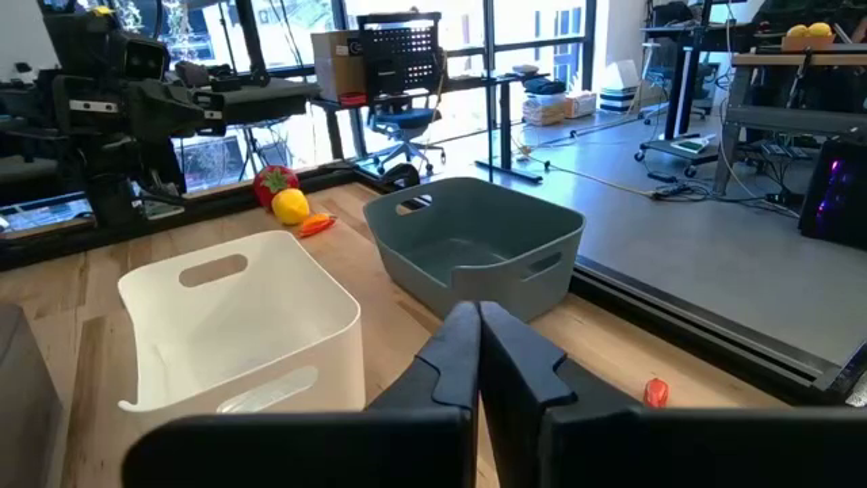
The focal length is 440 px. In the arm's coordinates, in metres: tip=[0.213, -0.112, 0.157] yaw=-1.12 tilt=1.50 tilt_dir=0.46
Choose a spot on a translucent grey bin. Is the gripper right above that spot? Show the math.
Translucent grey bin: at (482, 246)
Spot straight below the gripper: below the picture
Offset right in the picture ~ 0.027 m
Offset up in the picture ~ 0.363 m
Picture right, in the arm's axes = (cos(yaw), sin(yaw)) = (cos(-1.12), sin(-1.12)) = (0.436, -0.900)
Picture up, in the arm's axes = (-sin(yaw), cos(yaw)) = (0.900, 0.436)
Move = offset right * picture right + offset up * picture up = 0.027 * (0.436, -0.900) + 0.363 * (0.900, 0.436) = (0.338, 0.134) m
New position = tip + move = (0.213, -0.112) + (0.338, 0.134) = (0.551, 0.022) m
Length of the move = sqrt(0.338**2 + 0.134**2) = 0.364 m
Lined up (within 0.02 m)? 0.364 >= 0.02, so no
